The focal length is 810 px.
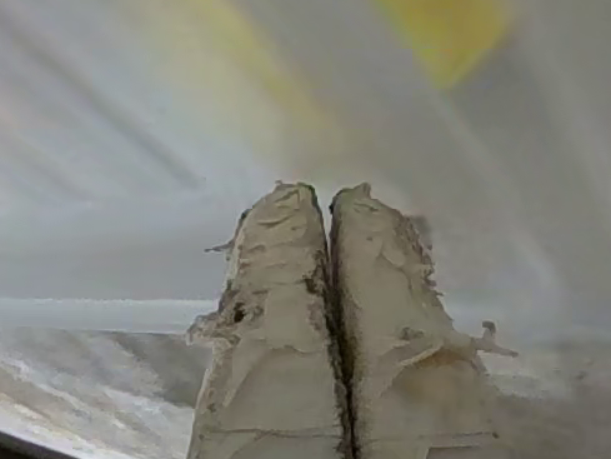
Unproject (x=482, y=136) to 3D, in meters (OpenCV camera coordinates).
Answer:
(0.044, -0.023, 0.205)

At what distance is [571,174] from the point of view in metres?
0.211

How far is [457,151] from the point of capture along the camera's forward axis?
212mm

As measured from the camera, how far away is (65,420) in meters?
0.872

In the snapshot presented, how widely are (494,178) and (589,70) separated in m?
0.043

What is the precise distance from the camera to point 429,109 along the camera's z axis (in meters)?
0.202

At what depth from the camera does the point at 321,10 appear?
185 mm

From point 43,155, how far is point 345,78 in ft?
0.418

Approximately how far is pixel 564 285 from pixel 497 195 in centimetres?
5.3

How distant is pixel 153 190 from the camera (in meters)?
0.277

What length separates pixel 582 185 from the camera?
21.4 centimetres

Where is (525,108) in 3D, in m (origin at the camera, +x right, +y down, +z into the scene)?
(0.051, -0.028, 0.194)

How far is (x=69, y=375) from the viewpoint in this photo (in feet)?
2.245

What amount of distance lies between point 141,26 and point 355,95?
0.193 ft

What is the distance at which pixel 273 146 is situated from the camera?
23.8 cm

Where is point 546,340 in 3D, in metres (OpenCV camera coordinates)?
(0.087, 0.041, 0.298)

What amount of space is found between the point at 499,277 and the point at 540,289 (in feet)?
0.051
